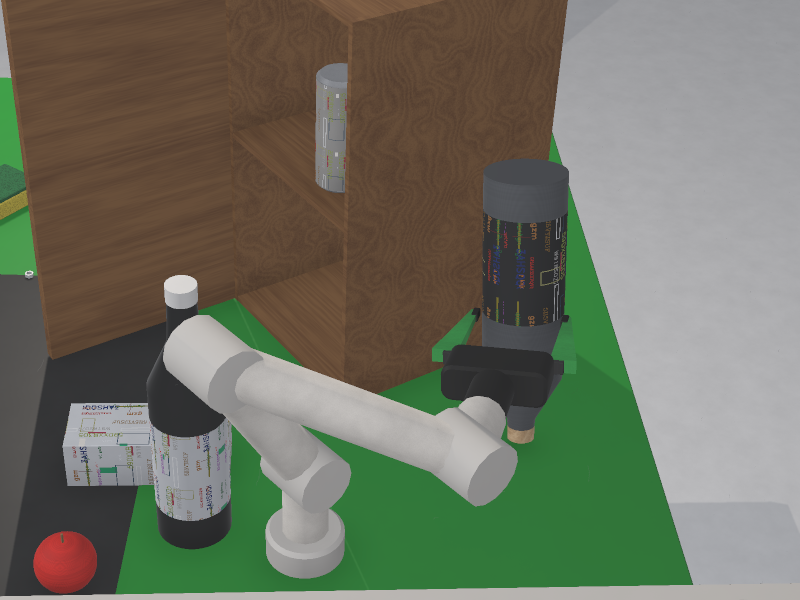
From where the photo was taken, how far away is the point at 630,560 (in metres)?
1.416

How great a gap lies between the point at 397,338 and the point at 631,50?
2947 mm

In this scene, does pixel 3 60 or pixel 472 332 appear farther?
pixel 3 60

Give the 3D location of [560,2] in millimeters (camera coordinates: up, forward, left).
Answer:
(315, 1464, -170)

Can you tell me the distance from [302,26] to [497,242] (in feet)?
1.233

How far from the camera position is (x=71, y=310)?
63.62 inches

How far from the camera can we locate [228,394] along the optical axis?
116.1 centimetres

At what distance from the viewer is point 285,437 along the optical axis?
1257mm

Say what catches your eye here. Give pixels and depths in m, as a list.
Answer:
- bottle (524,264): 1.418 m

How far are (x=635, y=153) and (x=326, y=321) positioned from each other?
2238 mm

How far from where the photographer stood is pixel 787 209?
3578mm

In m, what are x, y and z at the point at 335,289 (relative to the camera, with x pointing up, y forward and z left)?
(0.013, 1.772, 0.083)

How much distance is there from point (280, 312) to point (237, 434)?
0.226m

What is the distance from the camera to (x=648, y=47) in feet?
14.255

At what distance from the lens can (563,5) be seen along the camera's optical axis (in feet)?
4.819

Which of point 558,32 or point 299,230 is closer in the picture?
point 558,32

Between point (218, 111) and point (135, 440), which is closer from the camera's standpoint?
point (135, 440)

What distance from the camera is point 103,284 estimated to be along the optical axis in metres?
1.624
